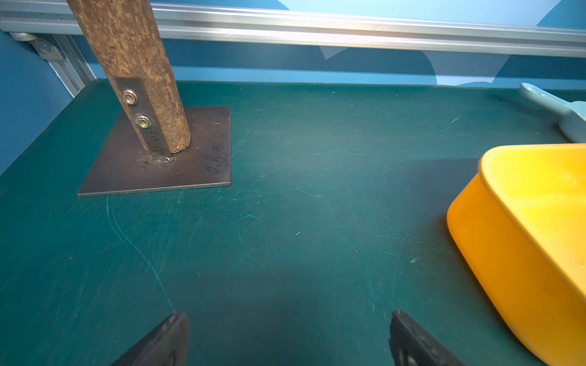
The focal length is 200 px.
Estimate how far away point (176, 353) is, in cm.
8.4
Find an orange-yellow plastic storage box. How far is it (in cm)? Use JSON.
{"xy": [517, 214], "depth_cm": 13.0}
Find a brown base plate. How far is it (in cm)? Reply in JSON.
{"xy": [125, 172], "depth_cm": 21.0}
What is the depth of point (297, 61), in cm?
34.9
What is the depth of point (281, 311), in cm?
14.7
